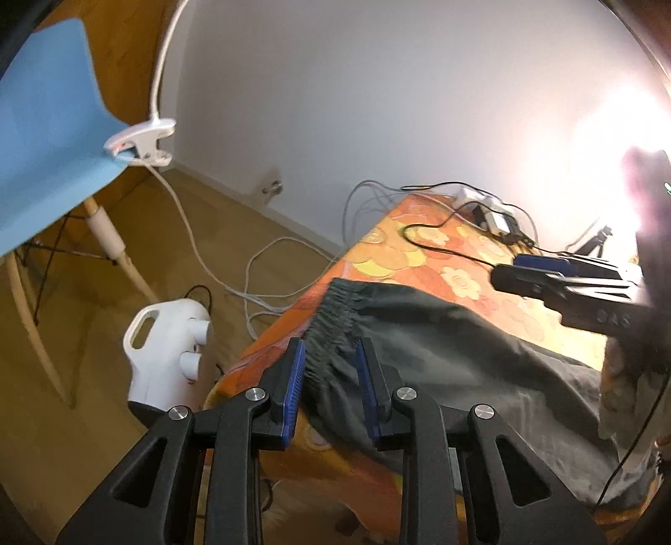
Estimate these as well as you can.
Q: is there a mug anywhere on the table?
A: no, there's no mug to be seen on the table.
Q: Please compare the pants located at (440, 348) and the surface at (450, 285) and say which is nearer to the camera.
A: the pants located at (440, 348)
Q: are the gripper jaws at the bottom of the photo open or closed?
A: the gripper jaws are open, with a gap between them.
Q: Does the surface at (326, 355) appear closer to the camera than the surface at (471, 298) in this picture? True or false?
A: true
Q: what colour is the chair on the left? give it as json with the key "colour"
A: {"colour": "light blue"}
